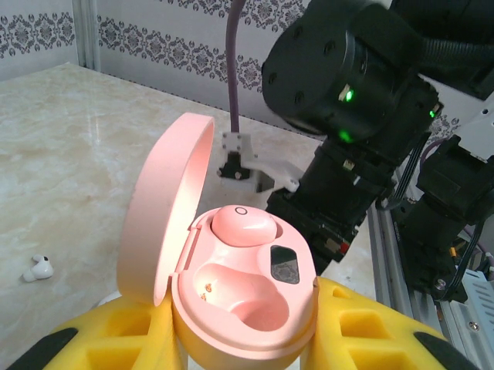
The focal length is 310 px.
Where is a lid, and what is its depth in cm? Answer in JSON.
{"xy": [170, 181], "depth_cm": 6.6}
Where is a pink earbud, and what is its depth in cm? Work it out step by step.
Pixel: (241, 227)
Endpoints: (211, 226), (276, 226)
Apparent span = 276 - 211 = 65 px
Real span ≈ 2.1 cm
Depth = focal length × real span / apparent span = 310 × 2.1 / 65 = 10.0 cm
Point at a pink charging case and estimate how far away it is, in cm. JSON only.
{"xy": [235, 266], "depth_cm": 8.5}
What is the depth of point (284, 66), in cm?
16.9
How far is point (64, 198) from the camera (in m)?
0.364
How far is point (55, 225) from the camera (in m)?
0.329
